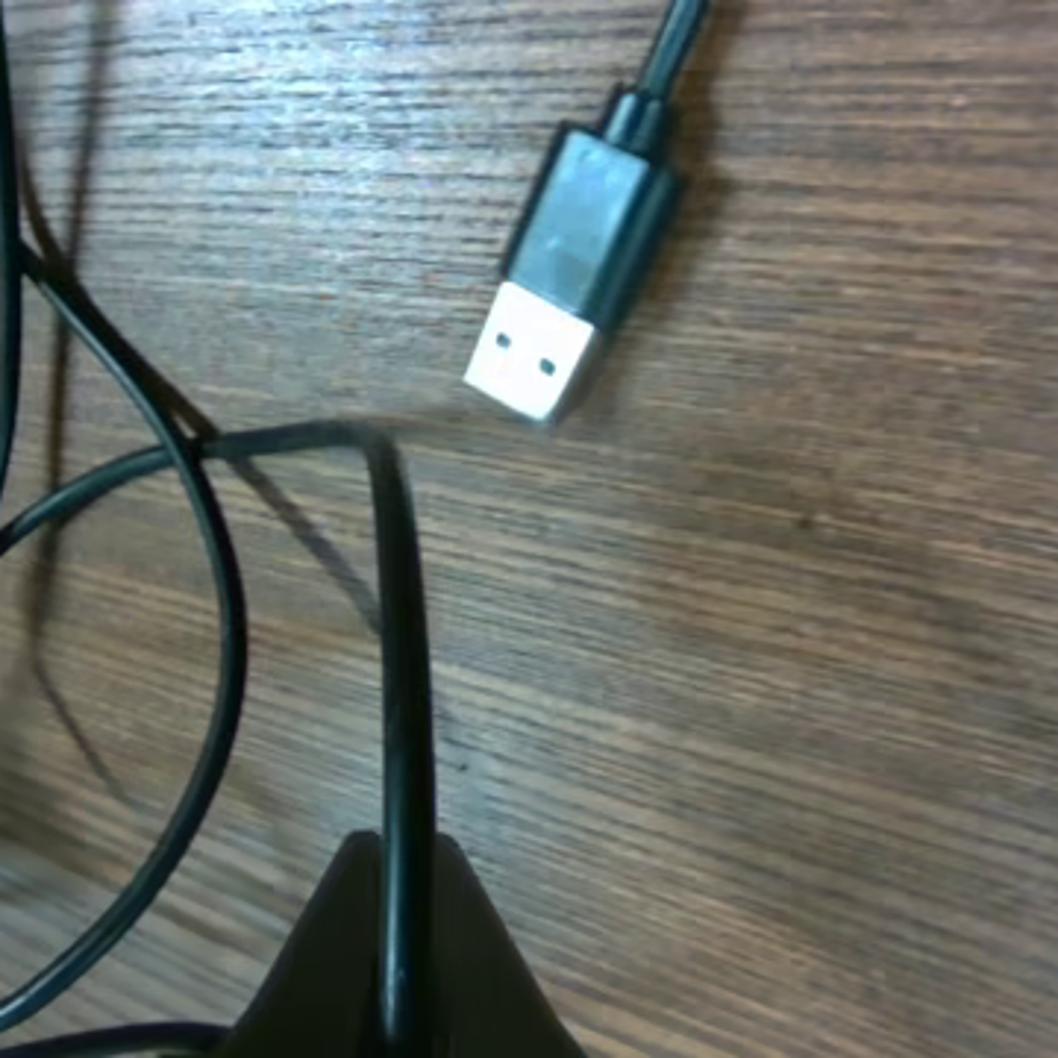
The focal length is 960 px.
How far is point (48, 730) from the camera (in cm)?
17.6
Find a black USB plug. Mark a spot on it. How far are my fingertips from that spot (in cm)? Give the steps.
Where the fingertips would meet: at (402, 877), depth ≈ 9.5 cm
Black USB plug: at (606, 189), depth ≈ 9.4 cm
Forward = object depth − fingertip depth = 9.4 − 9.5 = -0.1 cm
Right of the fingertips ≈ 2.0 cm
Down from the fingertips ≈ -6.8 cm
Straight-line distance = √(forward² + right² + down²) = √((-0.1)² + 2.0² + (-6.8)²) = 7.1 cm
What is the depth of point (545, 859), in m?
0.130
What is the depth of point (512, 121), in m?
0.102
